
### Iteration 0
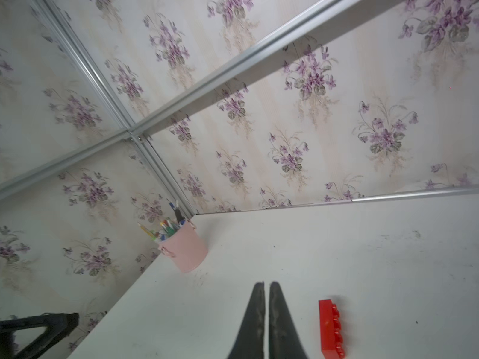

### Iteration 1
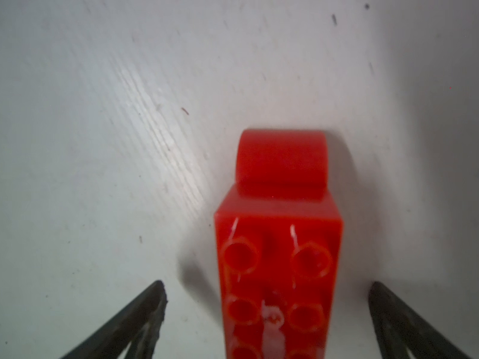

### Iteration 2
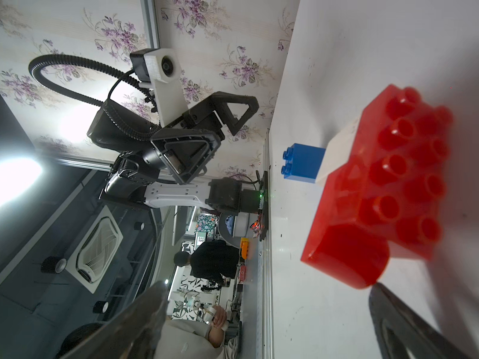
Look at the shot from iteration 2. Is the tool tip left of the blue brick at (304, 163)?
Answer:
Yes
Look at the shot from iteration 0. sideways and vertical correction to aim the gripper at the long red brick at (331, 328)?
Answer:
Right: 9.5 cm and down: 21.0 cm
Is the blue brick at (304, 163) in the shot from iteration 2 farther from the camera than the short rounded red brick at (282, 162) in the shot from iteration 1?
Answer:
Yes
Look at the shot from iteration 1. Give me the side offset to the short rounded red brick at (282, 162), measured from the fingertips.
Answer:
Right: 0.6 cm
